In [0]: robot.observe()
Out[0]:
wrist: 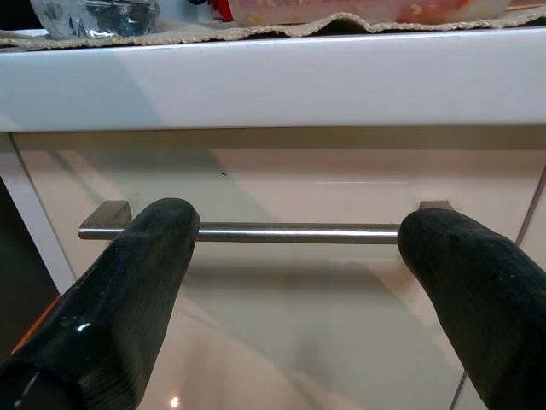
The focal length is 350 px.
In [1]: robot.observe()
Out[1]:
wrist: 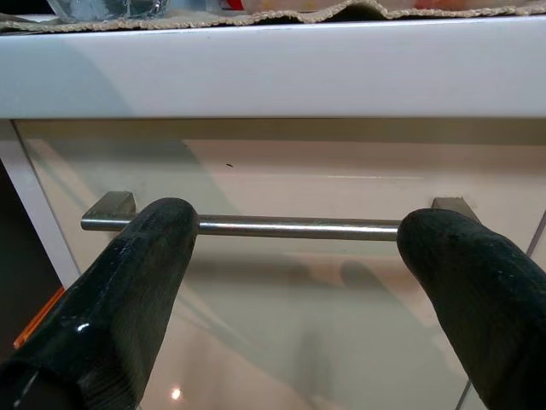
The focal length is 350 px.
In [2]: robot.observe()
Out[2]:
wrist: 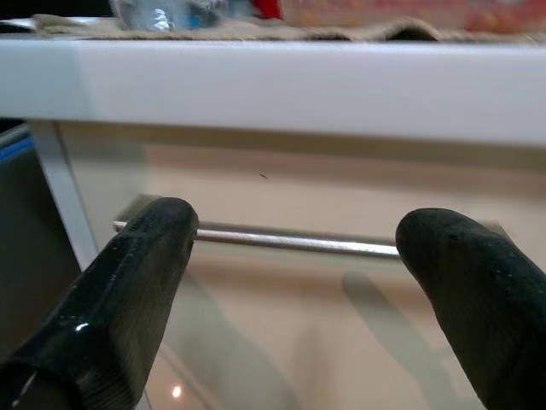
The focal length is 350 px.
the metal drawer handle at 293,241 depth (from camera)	0.181 metres
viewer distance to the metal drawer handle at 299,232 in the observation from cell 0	0.173 metres
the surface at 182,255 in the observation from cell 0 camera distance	0.090 metres
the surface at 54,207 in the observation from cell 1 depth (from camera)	0.207 metres
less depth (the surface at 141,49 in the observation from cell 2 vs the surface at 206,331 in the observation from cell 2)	the surface at 141,49 in the observation from cell 2
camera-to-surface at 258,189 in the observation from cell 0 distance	0.180 metres
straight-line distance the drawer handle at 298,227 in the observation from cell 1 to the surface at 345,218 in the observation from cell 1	0.032 metres
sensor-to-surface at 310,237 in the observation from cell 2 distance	0.182 metres
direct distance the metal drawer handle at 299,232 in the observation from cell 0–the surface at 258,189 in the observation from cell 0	0.031 metres
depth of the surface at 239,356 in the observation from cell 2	0.270 metres
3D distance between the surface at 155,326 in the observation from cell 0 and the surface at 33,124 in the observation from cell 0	0.144 metres
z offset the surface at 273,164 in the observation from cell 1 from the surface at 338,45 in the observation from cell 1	0.041 metres
